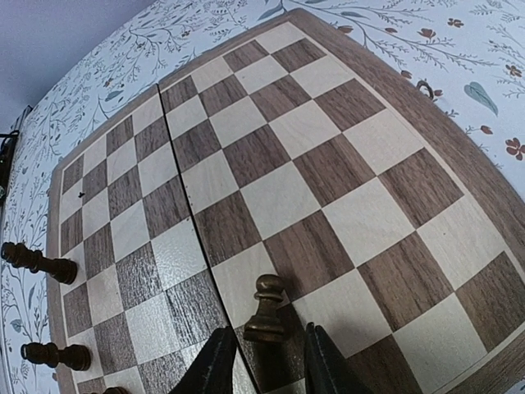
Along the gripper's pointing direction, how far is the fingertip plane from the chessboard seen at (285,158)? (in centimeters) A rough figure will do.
7 centimeters
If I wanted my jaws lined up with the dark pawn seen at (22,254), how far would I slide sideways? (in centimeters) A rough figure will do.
left by 14 centimeters
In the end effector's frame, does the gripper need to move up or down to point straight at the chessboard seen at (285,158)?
up
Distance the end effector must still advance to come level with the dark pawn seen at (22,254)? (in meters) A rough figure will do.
0.03 meters
